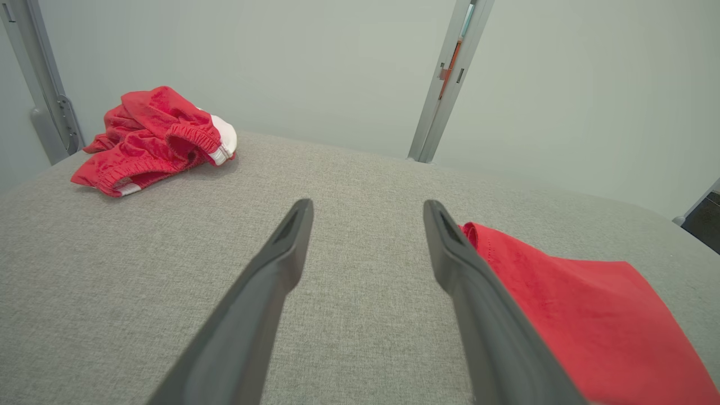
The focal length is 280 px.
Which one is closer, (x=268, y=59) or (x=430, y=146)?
(x=268, y=59)

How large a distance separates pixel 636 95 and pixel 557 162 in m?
0.247

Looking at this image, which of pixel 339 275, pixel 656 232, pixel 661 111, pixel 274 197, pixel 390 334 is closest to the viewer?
pixel 390 334

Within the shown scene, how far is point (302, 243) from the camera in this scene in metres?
0.089

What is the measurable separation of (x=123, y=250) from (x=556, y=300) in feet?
1.199

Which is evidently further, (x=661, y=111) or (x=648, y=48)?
(x=661, y=111)

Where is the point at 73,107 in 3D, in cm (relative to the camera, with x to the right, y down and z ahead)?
(-79.9, -24.2, 72.6)

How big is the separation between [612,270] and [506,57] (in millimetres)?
568

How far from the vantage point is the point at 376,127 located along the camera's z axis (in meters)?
0.753

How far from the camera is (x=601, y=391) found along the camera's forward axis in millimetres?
183

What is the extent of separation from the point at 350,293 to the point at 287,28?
63.1cm

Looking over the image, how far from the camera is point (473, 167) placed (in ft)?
2.670

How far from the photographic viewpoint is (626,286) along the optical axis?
0.255m

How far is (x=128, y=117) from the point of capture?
1.073 feet

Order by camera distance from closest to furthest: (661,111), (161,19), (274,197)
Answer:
(274,197), (161,19), (661,111)

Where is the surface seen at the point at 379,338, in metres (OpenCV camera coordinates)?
(0.016, 0.109, 0.205)

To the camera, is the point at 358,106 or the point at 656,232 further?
the point at 358,106

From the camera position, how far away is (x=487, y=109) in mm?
722

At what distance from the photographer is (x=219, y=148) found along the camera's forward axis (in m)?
0.307

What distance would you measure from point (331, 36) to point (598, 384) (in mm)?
715

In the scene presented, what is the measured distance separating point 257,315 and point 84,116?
1.043 m

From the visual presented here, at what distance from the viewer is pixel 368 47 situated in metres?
0.646

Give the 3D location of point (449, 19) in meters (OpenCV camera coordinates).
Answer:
(0.204, -0.395, 0.611)
